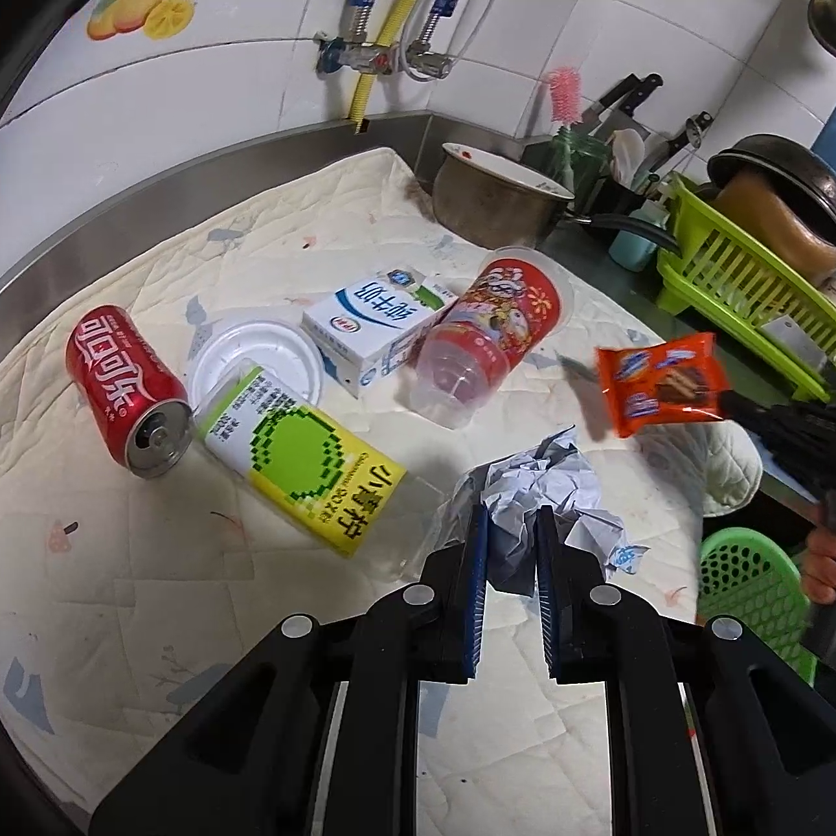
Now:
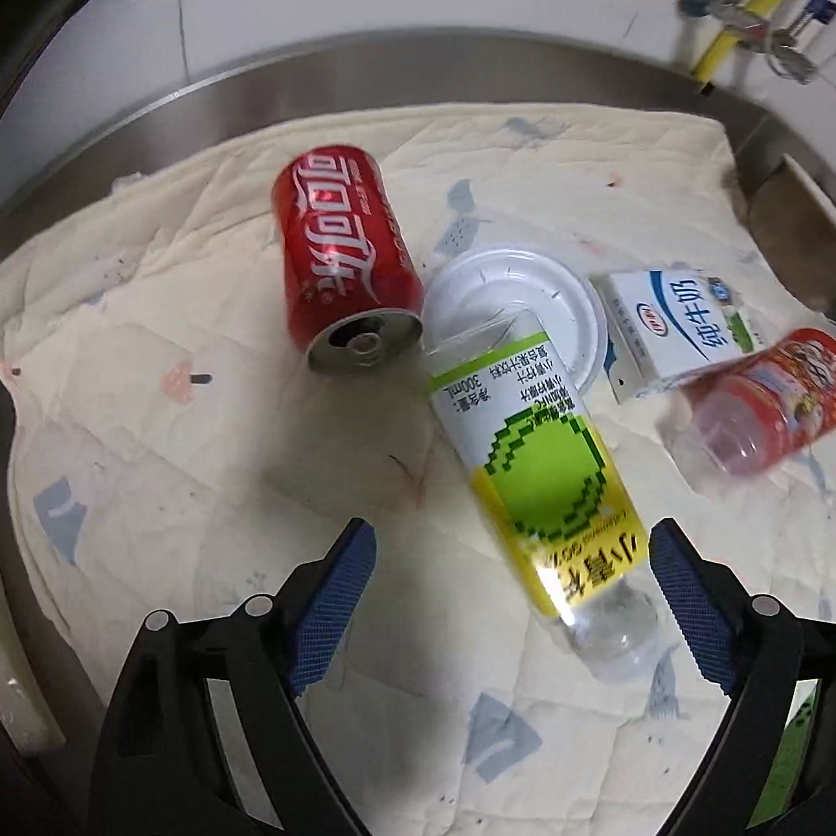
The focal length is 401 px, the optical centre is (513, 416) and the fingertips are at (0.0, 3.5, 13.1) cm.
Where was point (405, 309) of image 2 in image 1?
[173, 398]
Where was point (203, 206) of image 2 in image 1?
[25, 395]
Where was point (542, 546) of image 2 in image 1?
[316, 501]
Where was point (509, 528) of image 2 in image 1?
[289, 502]
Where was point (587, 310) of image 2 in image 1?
[301, 345]
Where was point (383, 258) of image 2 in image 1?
[148, 371]
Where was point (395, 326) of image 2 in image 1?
[175, 416]
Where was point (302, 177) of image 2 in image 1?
[81, 341]
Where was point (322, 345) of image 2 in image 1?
[133, 450]
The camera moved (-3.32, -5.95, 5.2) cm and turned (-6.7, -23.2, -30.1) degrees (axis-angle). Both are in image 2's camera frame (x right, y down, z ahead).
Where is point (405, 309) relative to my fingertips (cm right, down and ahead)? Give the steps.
Match in image 1: (173, 398)
Lens distortion: too large to triangulate
Depth by eye ≈ 15.4 cm
Right of the camera ≈ -4.4 cm
Down from the camera ≈ -4.3 cm
From the fingertips = (right, down, depth) - fingertips = (-4.4, -4.3, 15.4) - (0.0, 3.5, 13.1) = (-4.4, -7.8, 2.3) cm
Between the fingers? no
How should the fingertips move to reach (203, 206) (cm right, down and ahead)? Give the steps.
Match in image 1: (25, 395)
Lens distortion: too large to triangulate
Depth by eye ≈ 15.1 cm
Right of the camera ≈ -17.5 cm
Down from the camera ≈ -11.9 cm
From the fingertips = (right, down, depth) - fingertips = (-17.5, -11.9, 15.1) - (0.0, 3.5, 13.1) = (-17.5, -15.4, 2.0) cm
Between the fingers? no
